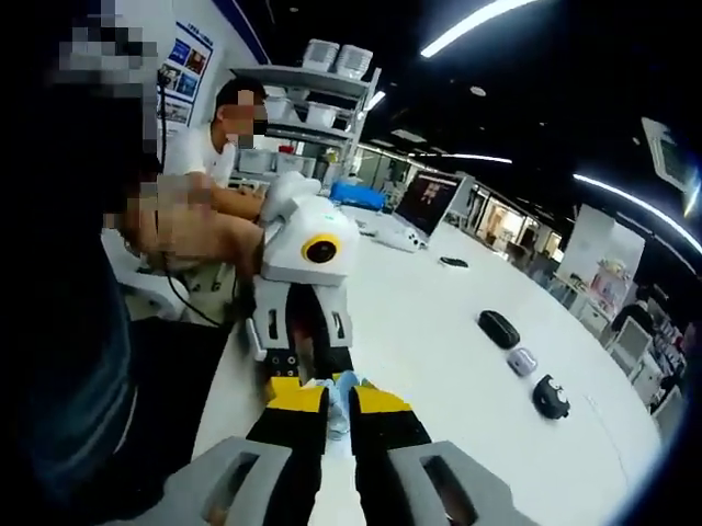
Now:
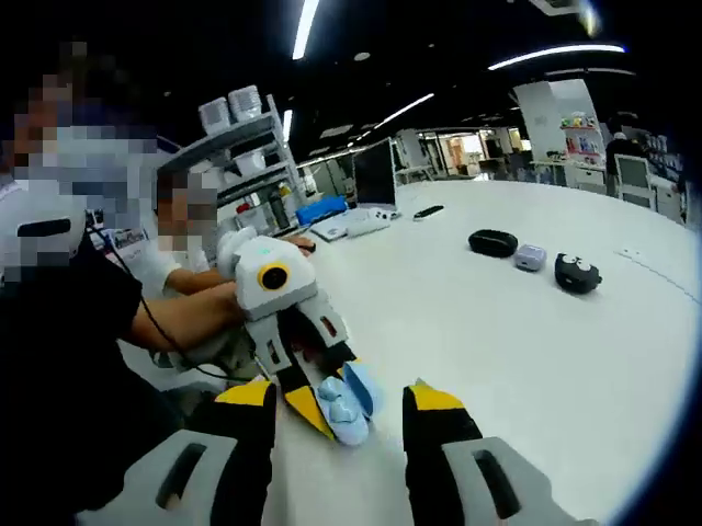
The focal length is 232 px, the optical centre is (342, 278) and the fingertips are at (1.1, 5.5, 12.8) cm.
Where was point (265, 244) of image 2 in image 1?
[329, 210]
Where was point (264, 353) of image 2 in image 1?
[263, 319]
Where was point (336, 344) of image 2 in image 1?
[339, 347]
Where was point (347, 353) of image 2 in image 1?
[346, 361]
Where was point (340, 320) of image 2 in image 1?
[350, 324]
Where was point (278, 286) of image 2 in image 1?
[318, 261]
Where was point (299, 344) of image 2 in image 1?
[295, 325]
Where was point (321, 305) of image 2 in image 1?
[338, 299]
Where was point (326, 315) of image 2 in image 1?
[339, 312]
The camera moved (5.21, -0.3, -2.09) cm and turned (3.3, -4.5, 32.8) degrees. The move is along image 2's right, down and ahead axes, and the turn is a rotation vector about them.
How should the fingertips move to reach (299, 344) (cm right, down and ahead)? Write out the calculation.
Match in image 1: (295, 325)
Lens distortion: small
With the camera's turn undone = (295, 325) rotated by (-3.3, 4.5, -32.8) degrees = (349, 351)
Shift in x = 349 - 299 = 50 px
Pixels from centre = 349 - 342 = 7 px
Depth = (focal length * move right - pixels from centre * move ahead) / shift = (232 * 5.21 - 7 * (-2.09)) / 50 = (1208.72 - (-14.63)) / 50 = 1223.35 / 50 = 24.5 cm
Right of the camera ≈ -4.6 cm
Down from the camera ≈ 7.3 cm
From the fingertips = (right, down, depth) - fingertips = (-4.6, 7.3, 24.5) - (1.1, 5.5, 12.8) = (-5.7, 1.8, 11.7) cm
Would the fingertips close on that exact spot? no
